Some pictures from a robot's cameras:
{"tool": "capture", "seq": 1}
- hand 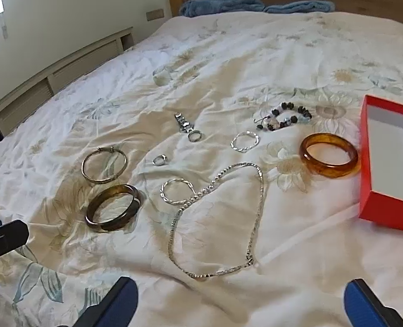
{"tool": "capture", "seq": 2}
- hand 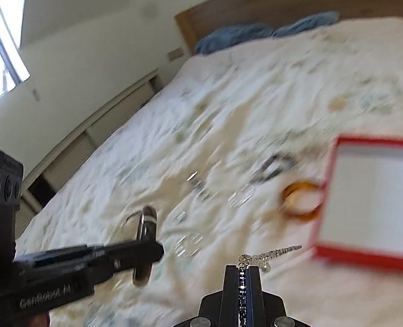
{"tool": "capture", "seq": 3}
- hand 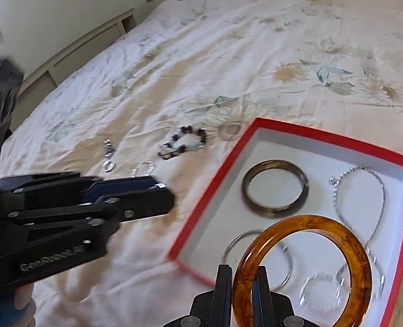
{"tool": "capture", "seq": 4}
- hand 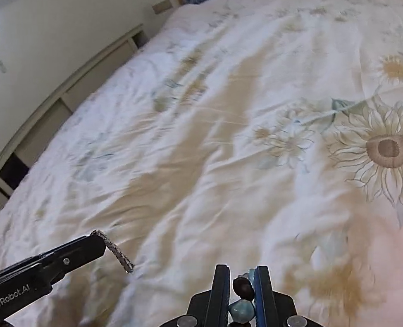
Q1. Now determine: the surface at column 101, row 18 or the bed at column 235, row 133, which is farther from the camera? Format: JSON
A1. {"result": "surface at column 101, row 18"}

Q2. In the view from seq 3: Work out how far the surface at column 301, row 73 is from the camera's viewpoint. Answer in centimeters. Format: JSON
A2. {"result_cm": 45.9}

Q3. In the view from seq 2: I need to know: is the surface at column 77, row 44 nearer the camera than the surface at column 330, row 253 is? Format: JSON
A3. {"result": false}

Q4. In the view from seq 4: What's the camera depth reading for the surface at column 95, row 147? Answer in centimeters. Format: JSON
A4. {"result_cm": 54.5}

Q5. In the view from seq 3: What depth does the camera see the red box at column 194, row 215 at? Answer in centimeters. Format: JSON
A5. {"result_cm": 25.6}

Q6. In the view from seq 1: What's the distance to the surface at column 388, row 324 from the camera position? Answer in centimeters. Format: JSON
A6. {"result_cm": 5.3}

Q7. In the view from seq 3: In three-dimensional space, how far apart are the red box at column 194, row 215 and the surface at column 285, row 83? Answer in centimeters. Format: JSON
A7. {"result_cm": 32.2}

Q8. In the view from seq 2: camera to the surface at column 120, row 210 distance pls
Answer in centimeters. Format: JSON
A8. {"result_cm": 55.2}

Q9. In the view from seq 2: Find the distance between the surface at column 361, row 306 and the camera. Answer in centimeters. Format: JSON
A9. {"result_cm": 19.1}

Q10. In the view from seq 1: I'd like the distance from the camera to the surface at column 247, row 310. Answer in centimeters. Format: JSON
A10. {"result_cm": 17.1}

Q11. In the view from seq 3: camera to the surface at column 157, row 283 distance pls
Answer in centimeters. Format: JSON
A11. {"result_cm": 25.1}

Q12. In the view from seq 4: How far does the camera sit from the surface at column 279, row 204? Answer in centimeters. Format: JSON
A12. {"result_cm": 23.4}

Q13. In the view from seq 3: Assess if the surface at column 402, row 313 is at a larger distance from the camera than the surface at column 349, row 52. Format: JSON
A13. {"result": false}

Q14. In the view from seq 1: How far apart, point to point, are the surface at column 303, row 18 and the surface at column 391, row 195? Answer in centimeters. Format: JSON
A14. {"result_cm": 120.6}

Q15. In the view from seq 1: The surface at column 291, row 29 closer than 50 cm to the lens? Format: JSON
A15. {"result": false}

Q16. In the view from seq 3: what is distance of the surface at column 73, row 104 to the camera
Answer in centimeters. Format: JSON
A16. {"result_cm": 75.5}

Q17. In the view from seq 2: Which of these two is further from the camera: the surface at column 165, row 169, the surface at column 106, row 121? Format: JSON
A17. {"result": "surface at column 106, row 121"}

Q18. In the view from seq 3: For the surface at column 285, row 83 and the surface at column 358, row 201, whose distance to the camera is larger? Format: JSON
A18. {"result": "surface at column 285, row 83"}

